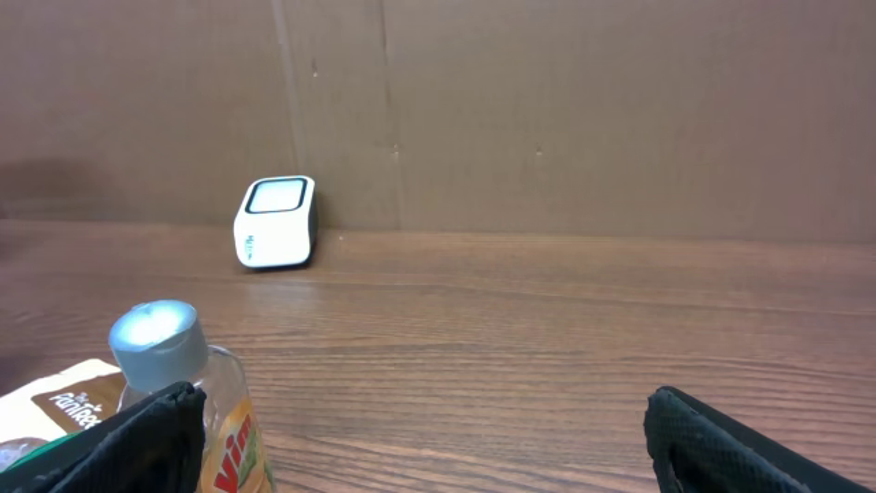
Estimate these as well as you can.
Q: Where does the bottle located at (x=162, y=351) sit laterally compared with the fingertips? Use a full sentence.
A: The lateral move that lines the hand up with the bottle located at (x=162, y=351) is 4.1 in left.
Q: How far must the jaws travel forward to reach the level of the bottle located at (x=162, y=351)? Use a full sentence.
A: The forward offset of the bottle located at (x=162, y=351) from the gripper's fingertips along the gripper's pointing direction is 2.4 in.
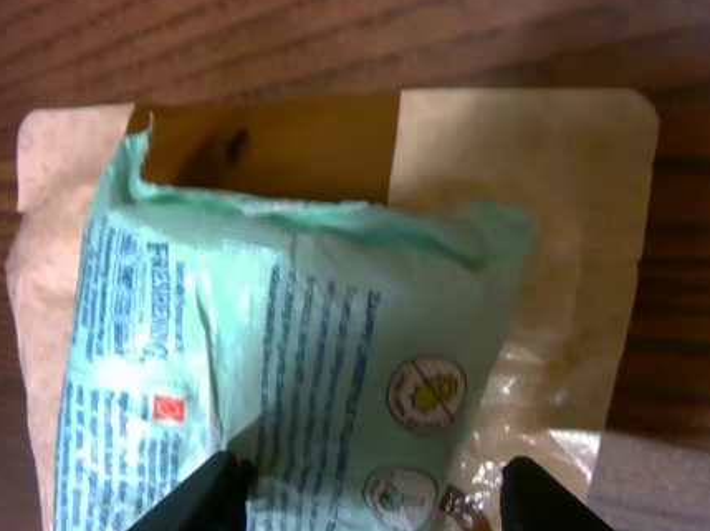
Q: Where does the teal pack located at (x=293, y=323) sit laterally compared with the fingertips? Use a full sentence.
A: The lateral move that lines the hand up with the teal pack located at (x=293, y=323) is 0.5 in left.
